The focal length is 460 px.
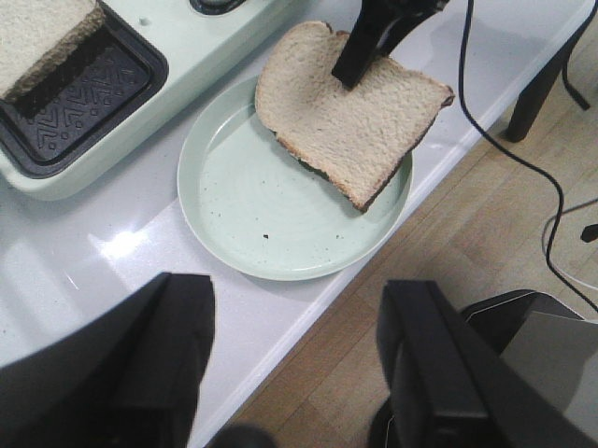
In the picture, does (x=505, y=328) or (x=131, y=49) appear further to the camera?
(x=505, y=328)

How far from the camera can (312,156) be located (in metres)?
0.358

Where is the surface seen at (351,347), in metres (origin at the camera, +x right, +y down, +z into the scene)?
(0.115, 0.314, 1.017)

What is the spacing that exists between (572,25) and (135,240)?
405 millimetres

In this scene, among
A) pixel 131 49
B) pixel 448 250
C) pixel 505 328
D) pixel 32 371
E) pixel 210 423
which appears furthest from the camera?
pixel 448 250

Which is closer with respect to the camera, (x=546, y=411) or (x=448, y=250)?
(x=546, y=411)

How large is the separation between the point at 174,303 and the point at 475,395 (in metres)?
0.062

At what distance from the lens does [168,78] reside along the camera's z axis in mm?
353

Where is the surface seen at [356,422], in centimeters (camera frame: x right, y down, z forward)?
(11.8, 45.2, 96.5)

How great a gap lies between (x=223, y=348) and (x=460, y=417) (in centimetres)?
28.3

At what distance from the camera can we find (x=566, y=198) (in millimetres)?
1059

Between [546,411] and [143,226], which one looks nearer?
[546,411]

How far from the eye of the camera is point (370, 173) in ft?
1.107

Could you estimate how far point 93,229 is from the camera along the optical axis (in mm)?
381

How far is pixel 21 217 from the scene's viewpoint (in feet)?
1.289

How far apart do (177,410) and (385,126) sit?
286mm

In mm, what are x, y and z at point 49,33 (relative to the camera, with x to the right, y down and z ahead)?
(-196, -135, 365)

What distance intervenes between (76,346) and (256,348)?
10.48 inches

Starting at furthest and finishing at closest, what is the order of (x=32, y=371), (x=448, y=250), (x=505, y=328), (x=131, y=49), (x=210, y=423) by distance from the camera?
1. (x=448, y=250)
2. (x=505, y=328)
3. (x=131, y=49)
4. (x=210, y=423)
5. (x=32, y=371)

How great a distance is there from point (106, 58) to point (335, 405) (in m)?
0.847

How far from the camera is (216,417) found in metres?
0.322

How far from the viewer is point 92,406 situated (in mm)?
71

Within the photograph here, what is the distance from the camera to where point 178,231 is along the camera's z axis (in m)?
0.371
